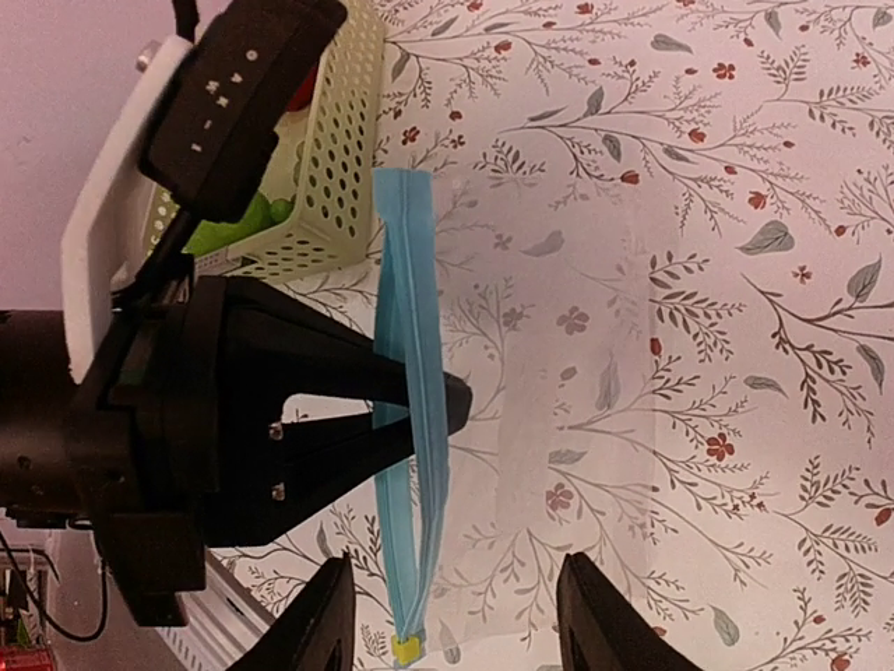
Operator: Depth reading at the pale green basket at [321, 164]? Use a full sentence.
Robot: The pale green basket lies at roughly 29.0 cm from the camera.
Operator: For alignment with the pale green basket, would you move the gripper left or right? Use a full sentence.
Robot: For alignment with the pale green basket, the direction of travel is left.
Operator: For pointing straight at the pale green basket, is the needed shift up or down in the camera frame? Use a full sentence.
Robot: Judging by the wrist camera, the tool tip reaches alignment with the pale green basket by moving up.
